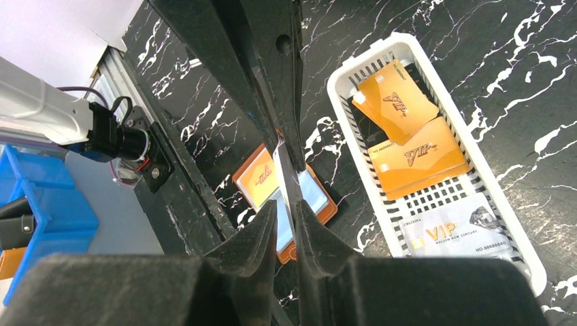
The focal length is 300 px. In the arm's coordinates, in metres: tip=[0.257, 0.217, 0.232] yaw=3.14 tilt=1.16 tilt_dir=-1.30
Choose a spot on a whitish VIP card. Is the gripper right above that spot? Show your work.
Whitish VIP card: at (457, 230)
Spot straight below the gripper: (376, 214)
Gap right in the image ≈ 0.069 m
Gap up in the image ≈ -0.017 m
Image right, in the arm's axes = (cos(yaw), sin(yaw)) = (cos(3.14), sin(3.14)) = (-1.000, 0.002)
Image up, in the arm's axes = (-sin(yaw), cos(yaw)) = (-0.002, -1.000)
Move = gap right · image right + gap up · image up = 0.069 · (-1.000, 0.002) + (-0.017) · (-0.002, -1.000) = (-0.069, 0.017) m
New position = tip + move = (0.257, 0.217) + (-0.069, 0.017) = (0.188, 0.234) m
Length of the move = √((-0.069)² + 0.017²) = 0.071 m
Lined up (within 0.02 m)? 0.071 ≥ 0.02, so no
